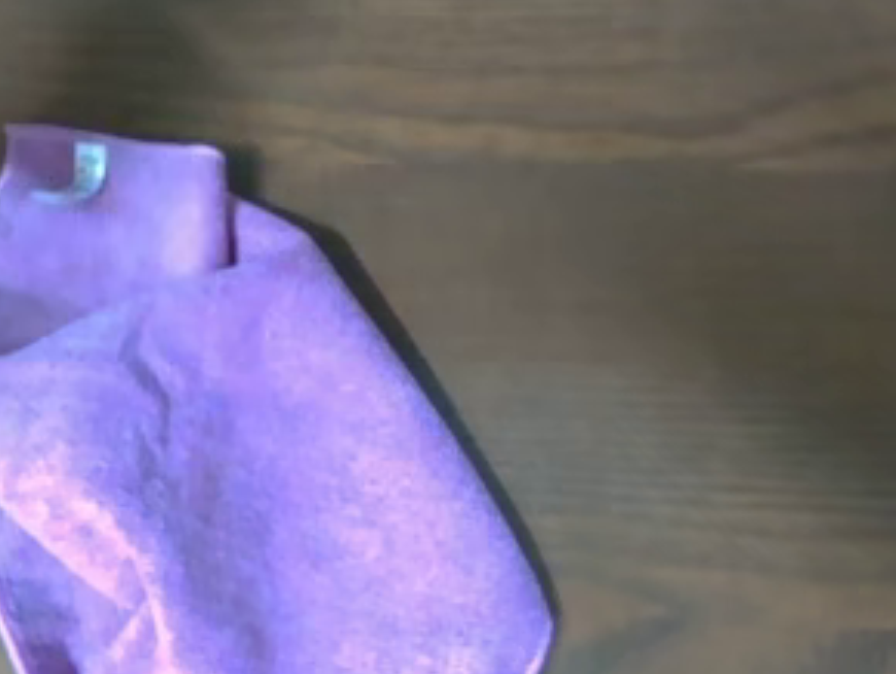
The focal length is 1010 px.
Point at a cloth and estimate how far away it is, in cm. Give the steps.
Location: (273, 616)
Edge pixels: (6, 638), (395, 360)
Span in the image = sqrt((395 - 6)^2 + (638 - 360)^2) = 478 px
Real span ≈ 16.7 cm
Depth = focal length * real span / span in the image = 1010 * 16.7 / 478 = 35.3 cm
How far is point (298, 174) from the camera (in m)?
0.430
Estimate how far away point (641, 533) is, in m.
0.358
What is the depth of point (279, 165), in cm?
43.3
